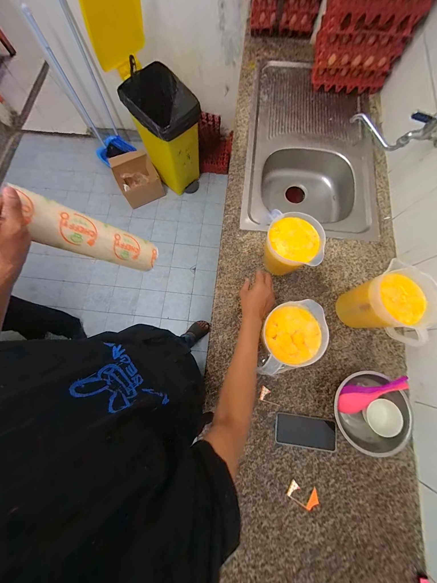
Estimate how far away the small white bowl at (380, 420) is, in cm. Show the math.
Opposite edges: (370, 402), (398, 434)
True size across the view ≈ 11.7 cm
Apparent size = √((398 − 370)² + (434 − 402)²) = 43 px
Focal length ≈ 210 px
Distance from the camera = focal length × true size / apparent size = 210 × 11.7 / 43 = 57.1 cm
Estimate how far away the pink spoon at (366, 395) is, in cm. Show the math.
Opposite edges: (337, 399), (408, 388)
True size across the view ≈ 19.5 cm
Apparent size = √((408 − 337)² + (399 − 388)²) = 72 px
Distance from the camera = focal length × true size / apparent size = 210 × 19.5 / 72 = 56.9 cm
